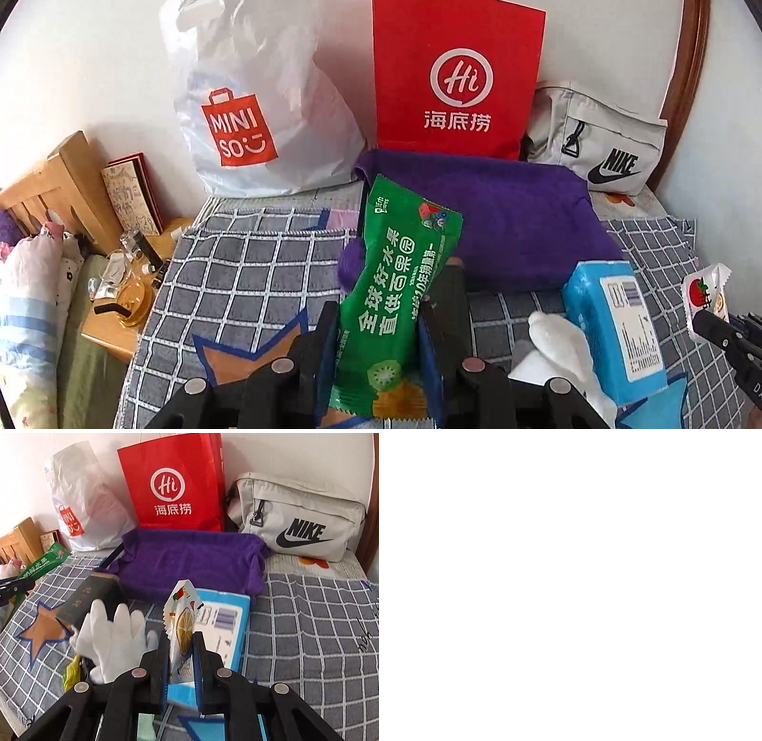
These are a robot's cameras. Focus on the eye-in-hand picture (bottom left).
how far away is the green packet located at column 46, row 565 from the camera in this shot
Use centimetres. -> 20.9 cm
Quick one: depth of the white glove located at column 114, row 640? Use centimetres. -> 19.9 cm
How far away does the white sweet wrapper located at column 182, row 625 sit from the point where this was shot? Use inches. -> 4.3 in
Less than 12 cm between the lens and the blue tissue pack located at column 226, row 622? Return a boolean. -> False
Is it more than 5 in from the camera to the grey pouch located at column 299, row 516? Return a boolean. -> True
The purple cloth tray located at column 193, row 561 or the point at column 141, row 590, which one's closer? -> The point at column 141, row 590
